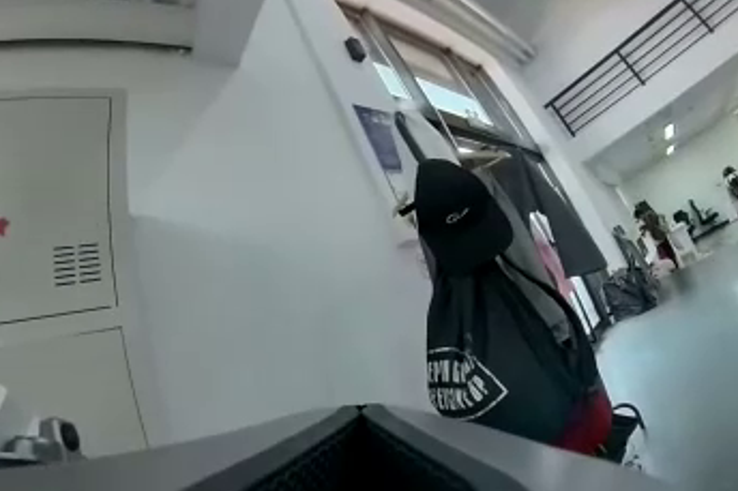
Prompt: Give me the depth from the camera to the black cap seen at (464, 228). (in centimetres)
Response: It's 62.9 centimetres away.

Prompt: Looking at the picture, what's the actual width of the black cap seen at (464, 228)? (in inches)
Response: It measures about 6.3 inches.

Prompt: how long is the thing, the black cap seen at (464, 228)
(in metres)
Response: Around 0.249 metres long.

